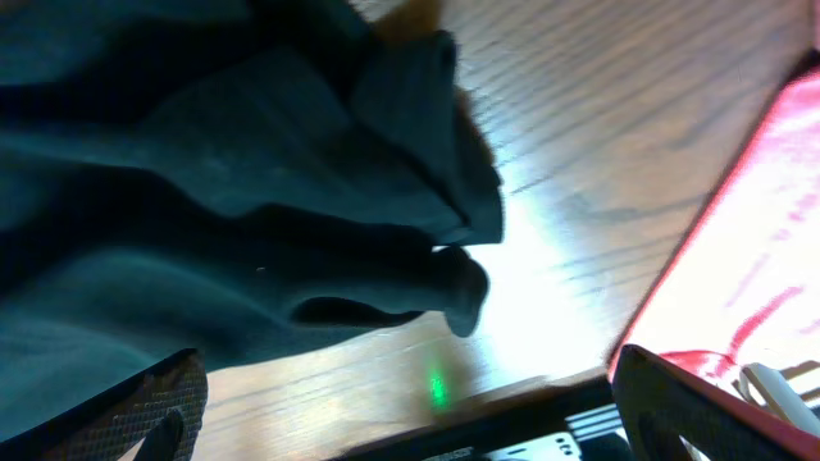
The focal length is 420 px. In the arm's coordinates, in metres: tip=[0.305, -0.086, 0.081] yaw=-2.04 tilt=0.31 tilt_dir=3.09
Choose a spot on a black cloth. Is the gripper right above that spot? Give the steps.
Black cloth: at (246, 172)
Where the gripper would land: (382, 205)
Offset right in the image ≈ -0.043 m
Offset up in the image ≈ 0.016 m
Image right, in the arm's axes = (cos(yaw), sin(yaw)) = (cos(-2.04), sin(-2.04)) = (-0.452, -0.892)
Image up, in the arm's axes = (-sin(yaw), cos(yaw)) = (0.892, -0.452)
Move = offset right × image right + offset up × image up = -0.043 × (-0.452, -0.892) + 0.016 × (0.892, -0.452) = (0.034, 0.031) m
Goal = tip + move = (0.305, -0.086) + (0.034, 0.031) = (0.339, -0.055) m
Distance to move = √(0.034² + 0.031²) = 0.046 m
Lined up (within 0.02 m)? 0.046 ≥ 0.02, so no
